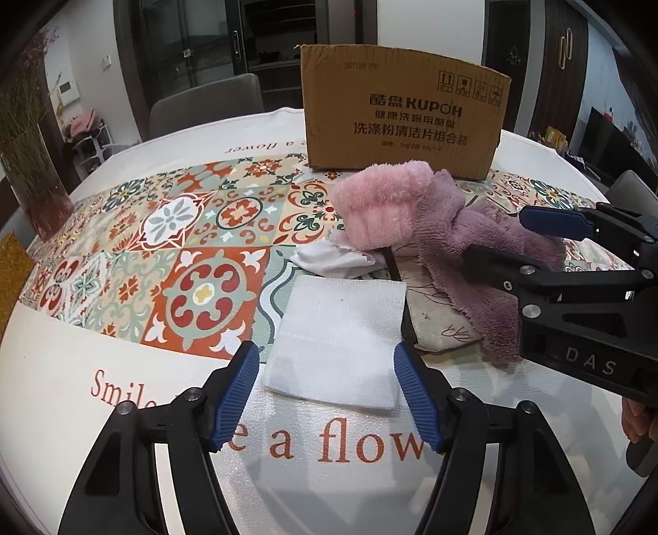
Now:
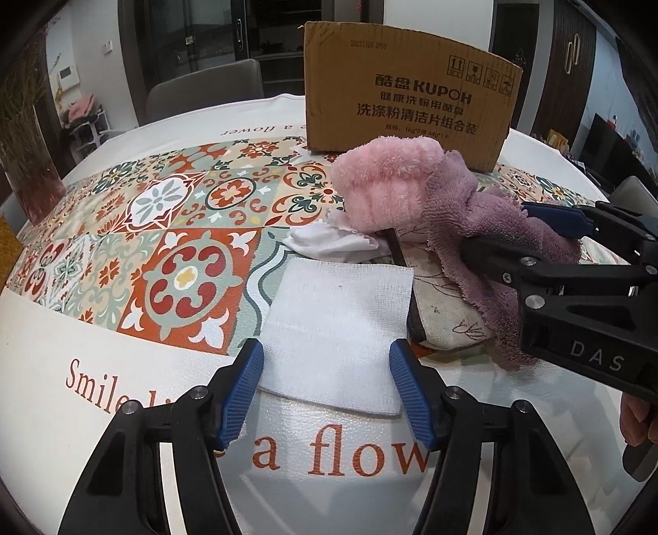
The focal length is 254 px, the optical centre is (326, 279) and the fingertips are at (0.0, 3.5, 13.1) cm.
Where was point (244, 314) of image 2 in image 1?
[258, 325]
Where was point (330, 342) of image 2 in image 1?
[334, 349]
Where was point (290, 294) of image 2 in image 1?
[298, 308]
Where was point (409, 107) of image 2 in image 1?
[403, 124]
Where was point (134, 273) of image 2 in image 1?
[153, 290]
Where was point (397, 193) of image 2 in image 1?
[390, 216]
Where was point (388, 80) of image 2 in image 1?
[381, 99]
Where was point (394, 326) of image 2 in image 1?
[389, 334]
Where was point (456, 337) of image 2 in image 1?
[445, 340]
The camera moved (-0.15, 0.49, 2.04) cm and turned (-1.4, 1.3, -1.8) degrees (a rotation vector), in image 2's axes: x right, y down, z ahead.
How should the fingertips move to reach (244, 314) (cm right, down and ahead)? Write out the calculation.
In image 1: (258, 325)
Lens distortion: small
With the camera's turn undone = (258, 325) rotated by (1.4, -1.3, 1.8) degrees = (251, 317)
Shift in x = 251 - 244 = 7 px, too small to triangulate
Depth by eye ≈ 13.9 cm
Right of the camera ≈ -4.7 cm
Down from the camera ≈ 2.0 cm
From the fingertips = (right, down, depth) - fingertips = (-4.7, 2.0, 13.9) - (0.0, 3.5, 13.1) = (-4.7, -1.5, 0.8) cm
Between the fingers? maybe
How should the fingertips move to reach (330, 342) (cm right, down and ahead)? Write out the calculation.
In image 1: (334, 349)
Lens distortion: small
With the camera's turn undone = (334, 349) rotated by (1.4, -1.3, 1.8) degrees = (326, 342)
Shift in x = 326 - 330 = -4 px, too small to triangulate
Depth by eye ≈ 12.6 cm
Right of the camera = (x - centre x) × depth / focal length = (330 - 326) × 12.6 / 254 = 0.2 cm
Down from the camera = (y - centre y) × depth / focal length = (342 - 279) × 12.6 / 254 = 3.1 cm
From the fingertips = (right, down, depth) - fingertips = (0.2, 3.1, 12.6) - (0.0, 3.5, 13.1) = (0.2, -0.4, -0.5) cm
Between the fingers? yes
